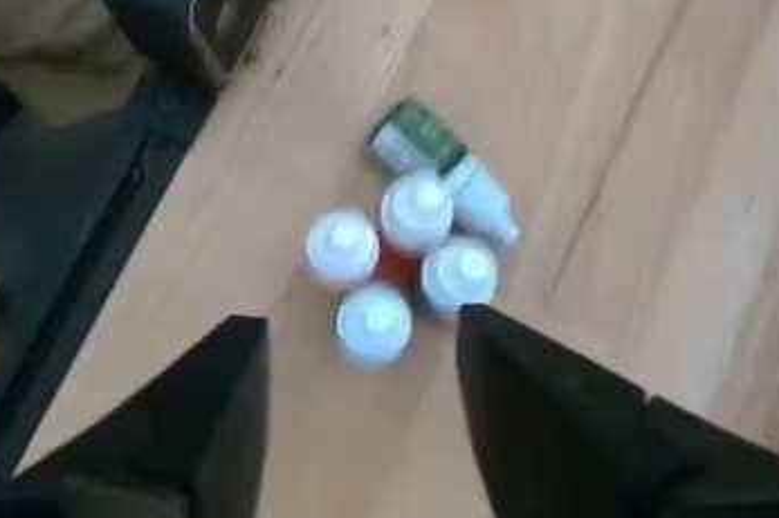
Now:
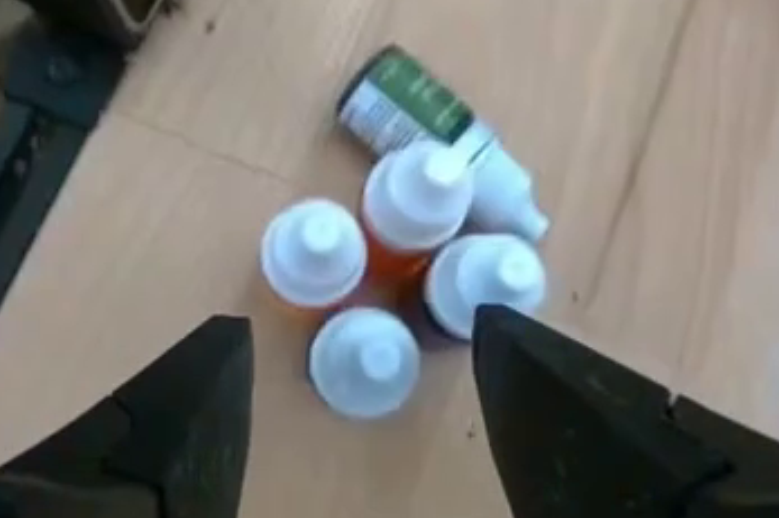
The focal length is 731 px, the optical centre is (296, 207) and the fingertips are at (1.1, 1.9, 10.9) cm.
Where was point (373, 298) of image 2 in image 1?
[385, 280]
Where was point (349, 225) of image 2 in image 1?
[366, 230]
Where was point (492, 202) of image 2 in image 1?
[478, 215]
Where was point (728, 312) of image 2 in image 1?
[658, 310]
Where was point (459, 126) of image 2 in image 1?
[454, 158]
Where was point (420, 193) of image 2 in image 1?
[416, 213]
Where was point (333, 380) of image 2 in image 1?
[353, 339]
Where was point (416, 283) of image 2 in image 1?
[416, 273]
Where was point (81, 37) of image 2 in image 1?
[184, 80]
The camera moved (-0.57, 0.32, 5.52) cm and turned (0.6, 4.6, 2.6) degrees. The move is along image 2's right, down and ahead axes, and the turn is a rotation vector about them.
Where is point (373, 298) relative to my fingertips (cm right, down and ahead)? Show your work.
Same point in image 1: (385, 280)
Lens distortion: small
Without the rotation = (385, 280) rotated by (-0.6, -4.6, -2.6) degrees = (329, 284)
Disparity in x = 329 - 373 = -44 px
Pixels from centre = 329 - 296 = 33 px
Depth = (focal length × move right - pixels from centre × move ahead) / disparity = (731 × (-0.57) - 33 × 5.52) / (-44) = (-416.67 - 182.16) / (-44) = -598.83 / (-44) = 13.6 cm
Right of the camera = (x - centre x) × depth / focal length = (373 - 296) × 13.6 / 731 = 1.4 cm
Down from the camera = (y - centre y) × depth / focal length = (298 - 207) × 13.6 / 731 = 1.7 cm
Offset = (right, down, depth) - fingertips = (1.4, 1.7, 13.6) - (1.1, 1.9, 10.9) = (0.3, -0.2, 2.7) cm
Between the fingers? no
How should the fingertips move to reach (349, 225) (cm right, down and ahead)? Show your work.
Same point in image 1: (366, 230)
Lens distortion: small
Without the rotation = (366, 230) rotated by (-0.6, -4.6, -2.6) degrees = (308, 236)
Disparity in x = 308 - 349 = -41 px
Pixels from centre = 308 - 296 = 12 px
Depth = (focal length × move right - pixels from centre × move ahead) / disparity = (731 × (-0.57) - 12 × 5.52) / (-41) = (-416.67 - 66.24) / (-41) = -482.91 / (-41) = 11.8 cm
Right of the camera = (x - centre x) × depth / focal length = (349 - 296) × 11.8 / 731 = 0.9 cm
Down from the camera = (y - centre y) × depth / focal length = (225 - 207) × 11.8 / 731 = 0.3 cm
Offset = (right, down, depth) - fingertips = (0.9, 0.3, 11.8) - (1.1, 1.9, 10.9) = (-0.2, -1.6, 0.9) cm
Between the fingers? maybe
